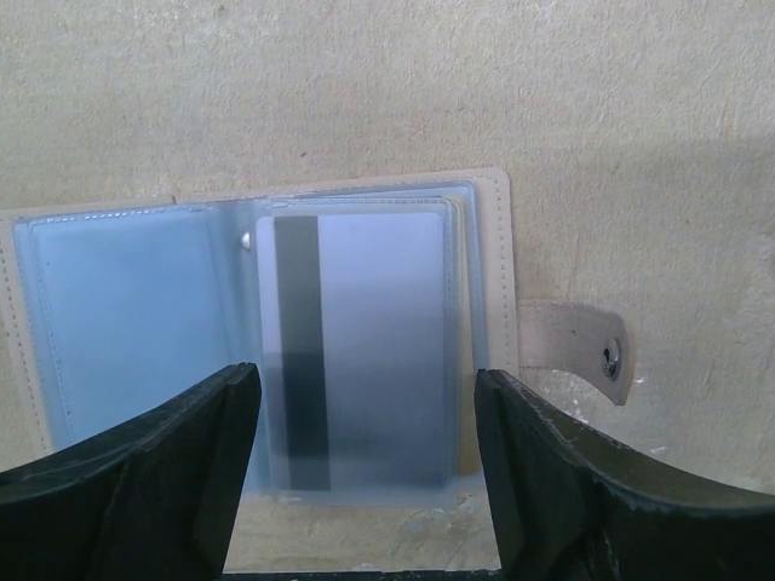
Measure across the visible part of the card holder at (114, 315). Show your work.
Actual size ≈ 19.8 cm
Edge pixels: (23, 376), (622, 323)
Size in pixels = √((622 - 23)² + (376 - 323)²) = 601 px
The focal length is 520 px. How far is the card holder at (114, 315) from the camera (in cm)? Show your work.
Distance from the camera = focal length × actual size / size in pixels = 520 × 19.8 / 601 = 17.1 cm
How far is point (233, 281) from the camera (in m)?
0.160
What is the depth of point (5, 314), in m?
0.170
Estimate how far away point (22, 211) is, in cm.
16.5
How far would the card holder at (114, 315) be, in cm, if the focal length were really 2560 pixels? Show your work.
Distance from the camera = focal length × actual size / size in pixels = 2560 × 19.8 / 601 = 84.3 cm
